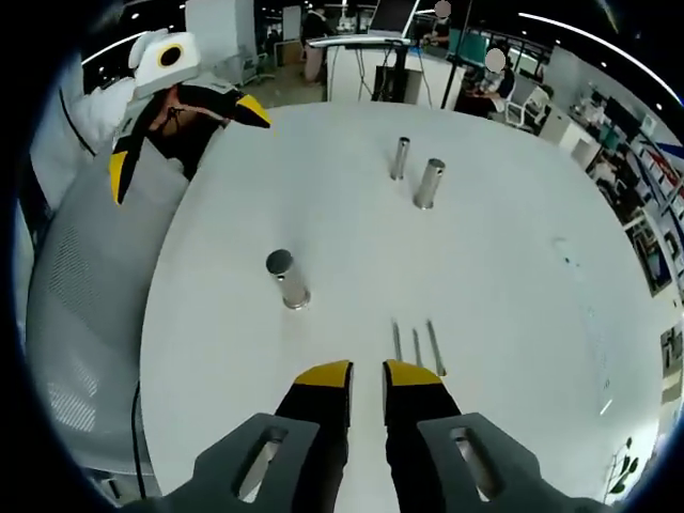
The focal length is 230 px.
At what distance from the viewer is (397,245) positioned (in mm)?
233

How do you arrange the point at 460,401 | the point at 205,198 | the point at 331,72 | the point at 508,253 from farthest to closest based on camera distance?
the point at 331,72 → the point at 205,198 → the point at 508,253 → the point at 460,401

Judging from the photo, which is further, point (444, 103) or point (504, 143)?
point (444, 103)

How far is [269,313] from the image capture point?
0.189 metres

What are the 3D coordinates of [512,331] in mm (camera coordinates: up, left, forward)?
(-73, -162, 185)

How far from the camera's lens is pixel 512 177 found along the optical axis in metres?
0.330

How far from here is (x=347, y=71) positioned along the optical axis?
1.293m

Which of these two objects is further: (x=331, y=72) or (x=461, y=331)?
(x=331, y=72)

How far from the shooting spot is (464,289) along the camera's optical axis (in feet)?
0.687

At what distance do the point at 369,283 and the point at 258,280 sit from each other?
10.7 cm

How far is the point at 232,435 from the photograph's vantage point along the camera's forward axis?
0.045 metres

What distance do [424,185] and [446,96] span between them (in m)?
1.755

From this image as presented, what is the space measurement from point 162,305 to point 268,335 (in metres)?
0.140

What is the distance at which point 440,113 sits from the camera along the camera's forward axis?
1.490 feet

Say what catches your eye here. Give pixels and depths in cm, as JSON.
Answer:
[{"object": "cotter pins", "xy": [416, 343], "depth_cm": 18.1}]

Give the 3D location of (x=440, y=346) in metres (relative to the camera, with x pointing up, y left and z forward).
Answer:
(-0.075, -0.075, 0.180)

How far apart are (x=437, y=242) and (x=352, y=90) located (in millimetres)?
1817

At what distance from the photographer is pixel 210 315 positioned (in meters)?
0.183
